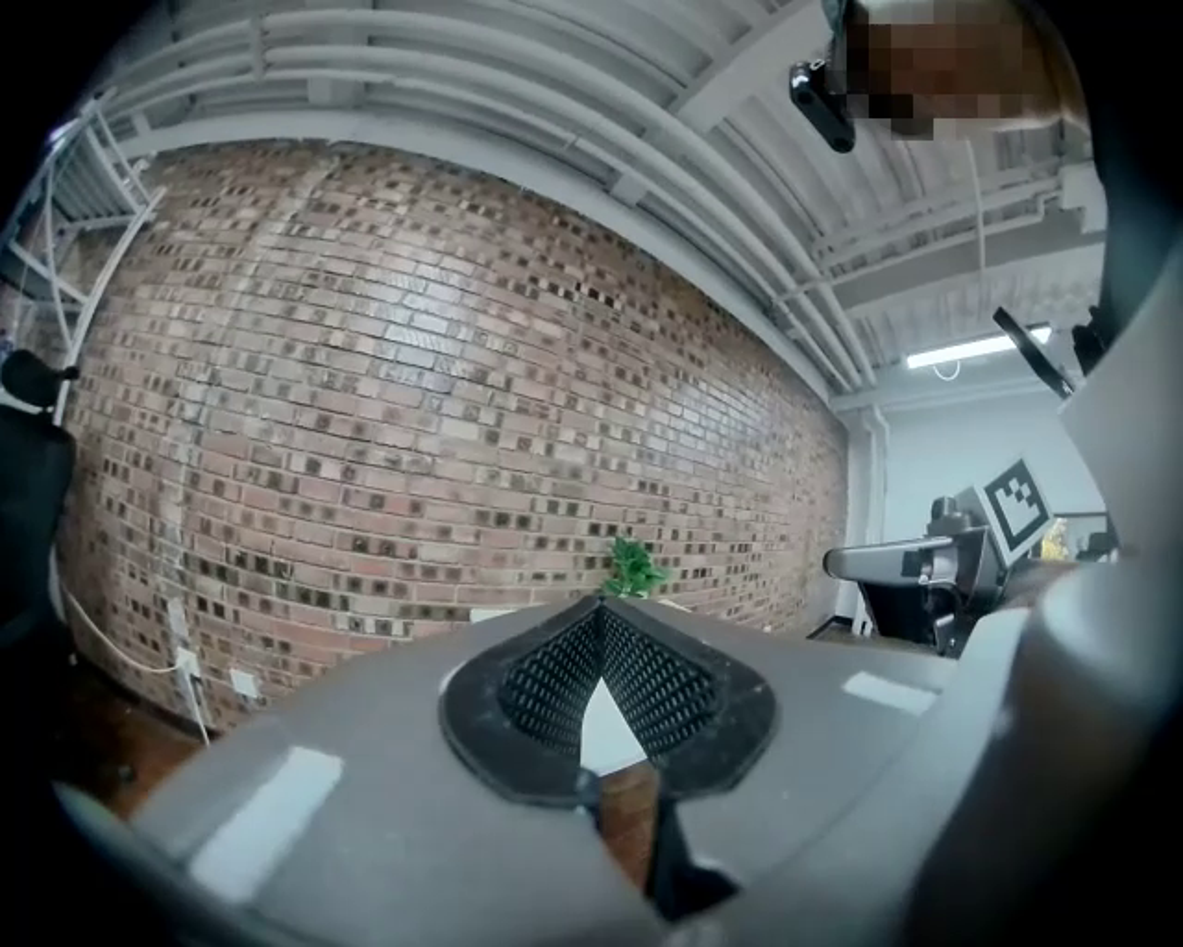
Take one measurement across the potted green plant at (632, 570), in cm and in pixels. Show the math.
Physical span ≈ 19.0 cm
Endpoints: (612, 565), (666, 578)
Span in the image = √((666 - 612)² + (578 - 565)²) = 56 px
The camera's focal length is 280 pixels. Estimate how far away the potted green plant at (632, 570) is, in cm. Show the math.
Depth = focal length × physical span / span in the image = 280 × 19.0 / 56 = 95.0 cm
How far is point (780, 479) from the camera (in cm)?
168.4
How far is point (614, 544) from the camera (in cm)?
96.5
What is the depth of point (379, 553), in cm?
64.2
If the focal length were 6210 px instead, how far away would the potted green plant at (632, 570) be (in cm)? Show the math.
Depth = focal length × physical span / span in the image = 6210 × 19.0 / 56 = 2107.0 cm
